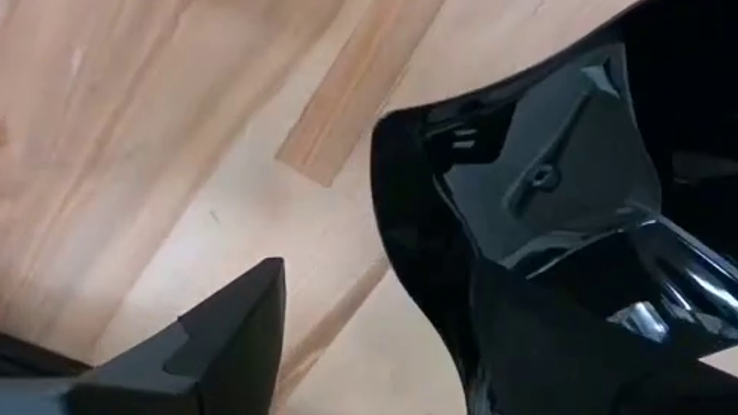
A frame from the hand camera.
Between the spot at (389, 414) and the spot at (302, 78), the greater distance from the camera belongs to the spot at (389, 414).
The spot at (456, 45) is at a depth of 117 mm.
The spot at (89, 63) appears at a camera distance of 105 mm.
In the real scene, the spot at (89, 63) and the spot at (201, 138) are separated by 30 mm, point to point.
